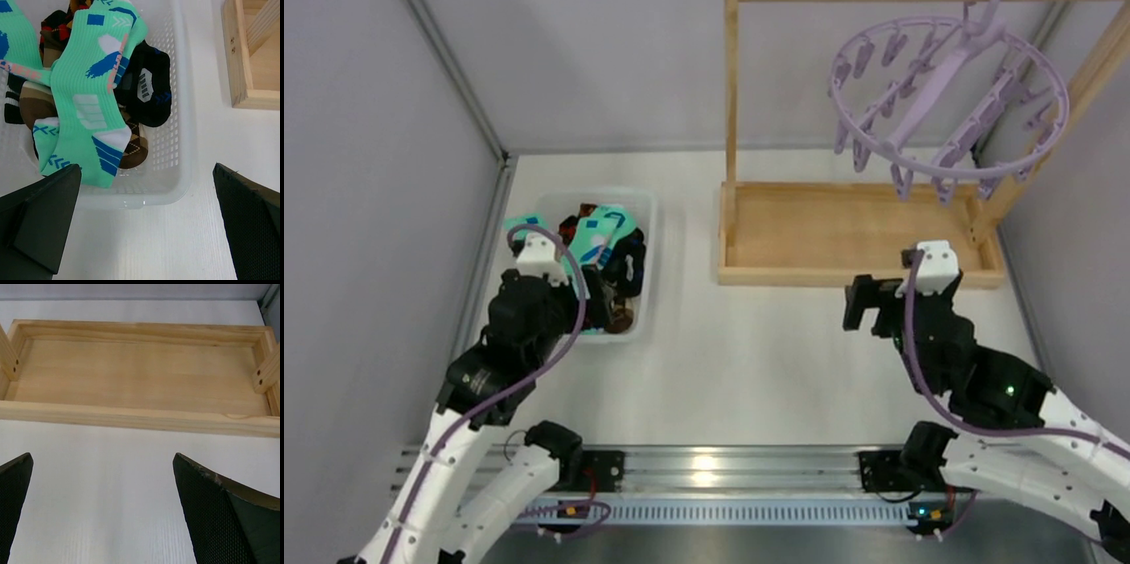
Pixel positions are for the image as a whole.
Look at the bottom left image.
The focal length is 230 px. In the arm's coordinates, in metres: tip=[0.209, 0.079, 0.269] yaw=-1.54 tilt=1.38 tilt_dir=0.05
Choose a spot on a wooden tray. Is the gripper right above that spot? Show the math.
Wooden tray: at (136, 420)
Spot straight below the gripper: (113, 513)
Offset right in the picture ≈ 0.045 m
Offset up in the picture ≈ 0.154 m
Picture right, in the arm's axes = (cos(yaw), sin(yaw)) = (cos(-1.54), sin(-1.54)) = (0.031, -1.000)
Picture up, in the arm's axes = (-sin(yaw), cos(yaw)) = (1.000, 0.031)
Move = offset right · picture right + offset up · picture up = 0.045 · (0.031, -1.000) + 0.154 · (1.000, 0.031) = (0.155, -0.040) m
Goal = tip + move = (0.209, 0.079) + (0.155, -0.040) = (0.364, 0.039) m
Distance to move = √(0.155² + (-0.040)²) = 0.160 m
Lined up (within 0.02 m)? 0.160 ≥ 0.02, so no
